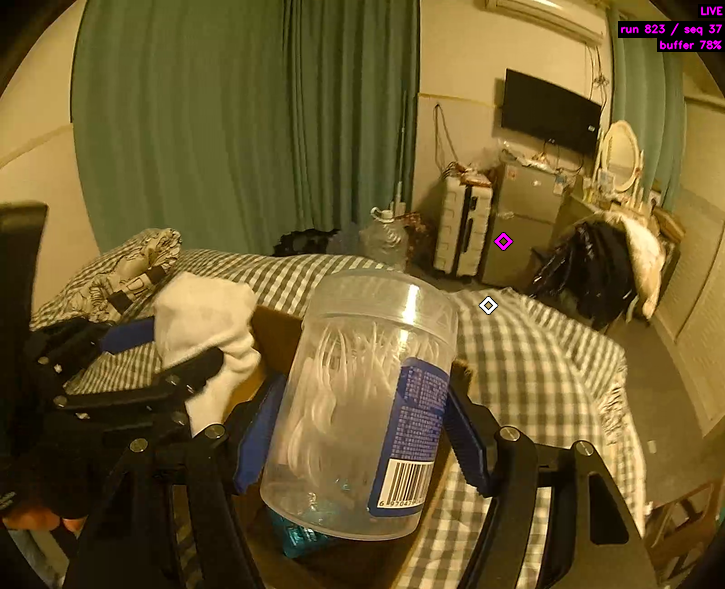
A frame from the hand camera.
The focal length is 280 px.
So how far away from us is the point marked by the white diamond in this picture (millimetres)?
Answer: 311 millimetres
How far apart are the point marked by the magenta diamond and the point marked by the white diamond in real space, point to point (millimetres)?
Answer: 1386 millimetres
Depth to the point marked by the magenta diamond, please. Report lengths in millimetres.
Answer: 1463 millimetres
